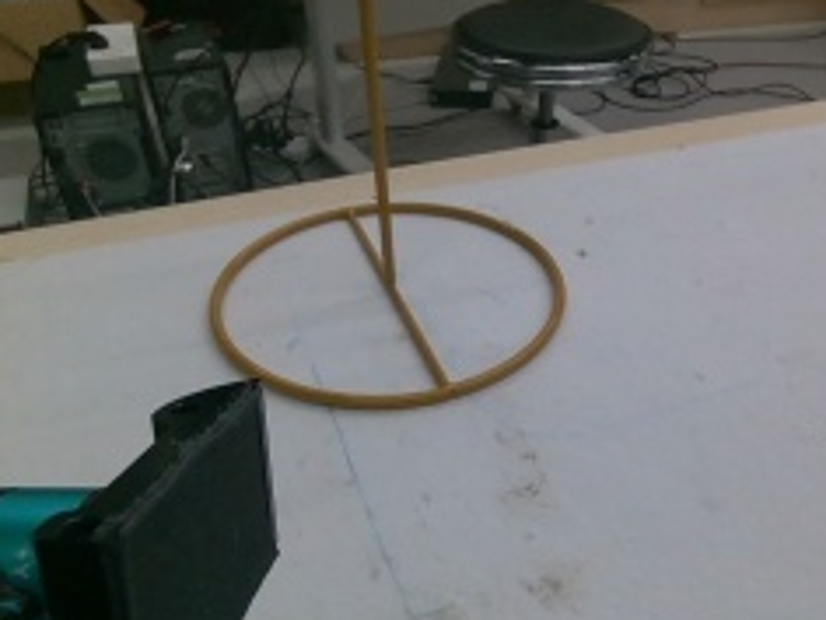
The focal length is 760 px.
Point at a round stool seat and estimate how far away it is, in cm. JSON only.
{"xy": [540, 43], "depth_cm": 113.4}
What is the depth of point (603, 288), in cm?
35.9
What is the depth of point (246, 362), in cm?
30.8
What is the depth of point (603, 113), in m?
2.234
